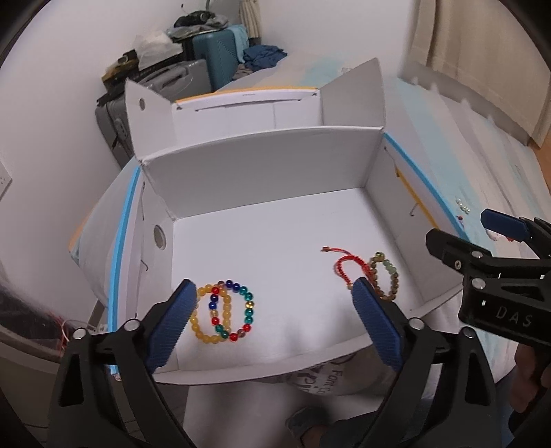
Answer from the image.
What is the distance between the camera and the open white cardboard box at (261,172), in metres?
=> Approximately 0.278 metres.
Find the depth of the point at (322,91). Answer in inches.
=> Approximately 16.4 inches.
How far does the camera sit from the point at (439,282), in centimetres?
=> Approximately 19.7 centimetres.
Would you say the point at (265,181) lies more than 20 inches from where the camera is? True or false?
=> False.
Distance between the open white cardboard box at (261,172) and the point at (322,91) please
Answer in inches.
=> Approximately 12.2 inches.
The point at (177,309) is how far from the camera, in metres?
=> Approximately 0.085 metres.
